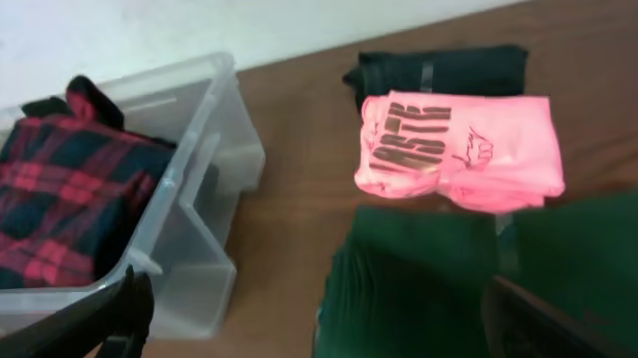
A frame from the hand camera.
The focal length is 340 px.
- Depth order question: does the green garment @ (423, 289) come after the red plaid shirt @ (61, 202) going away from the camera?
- no
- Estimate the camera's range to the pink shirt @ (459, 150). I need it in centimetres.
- About 31.0 cm.
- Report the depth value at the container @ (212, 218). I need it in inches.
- The container @ (212, 218) sits about 13.8 in away.
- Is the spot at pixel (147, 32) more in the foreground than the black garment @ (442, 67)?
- no
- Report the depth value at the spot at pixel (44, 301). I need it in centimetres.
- That's 19.7 cm.
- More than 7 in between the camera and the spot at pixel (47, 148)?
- yes
